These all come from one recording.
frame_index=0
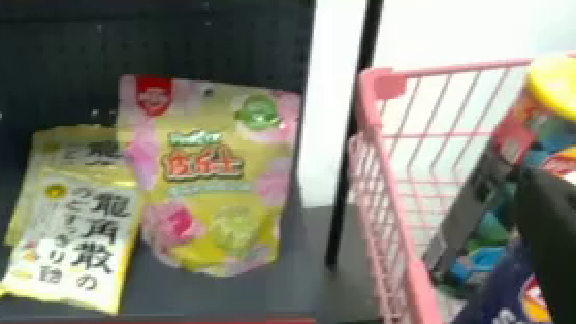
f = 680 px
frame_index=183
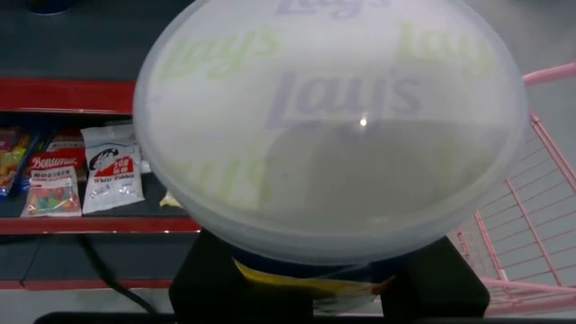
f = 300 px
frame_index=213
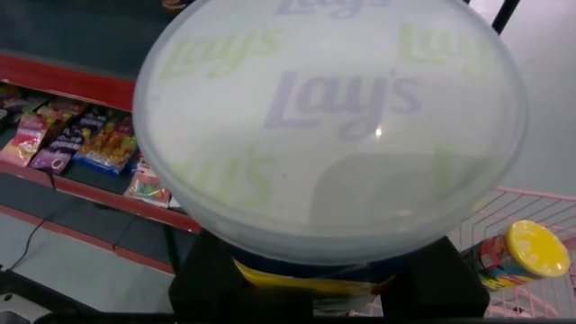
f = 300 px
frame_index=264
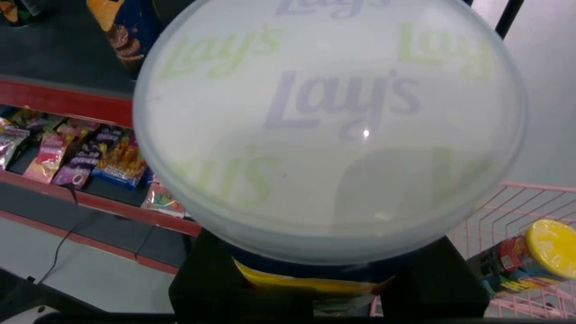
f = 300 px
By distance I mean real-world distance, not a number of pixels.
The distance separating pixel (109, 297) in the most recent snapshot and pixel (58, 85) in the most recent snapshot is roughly 39.2 in.
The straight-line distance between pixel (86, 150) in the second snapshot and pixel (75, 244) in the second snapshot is 19.7 in.
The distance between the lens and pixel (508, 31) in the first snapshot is 84.6 in.
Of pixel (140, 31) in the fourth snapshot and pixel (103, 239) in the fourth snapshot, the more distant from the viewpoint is pixel (103, 239) in the fourth snapshot.
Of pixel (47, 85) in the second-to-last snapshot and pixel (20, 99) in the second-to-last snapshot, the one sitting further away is pixel (20, 99) in the second-to-last snapshot.
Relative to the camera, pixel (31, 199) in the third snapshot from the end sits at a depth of 27.0 in.
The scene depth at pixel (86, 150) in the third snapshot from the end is 28.5 in.
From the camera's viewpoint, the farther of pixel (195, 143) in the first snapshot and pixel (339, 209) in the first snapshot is pixel (339, 209) in the first snapshot.
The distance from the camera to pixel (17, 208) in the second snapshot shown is 26.9 in.
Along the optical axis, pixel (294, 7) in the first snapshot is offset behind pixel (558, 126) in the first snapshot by 11.5 in.
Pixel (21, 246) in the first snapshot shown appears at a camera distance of 26.8 in.
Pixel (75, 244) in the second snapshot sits 40.5 in from the camera.
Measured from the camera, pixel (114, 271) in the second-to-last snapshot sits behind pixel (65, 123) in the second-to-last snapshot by 8.6 in.
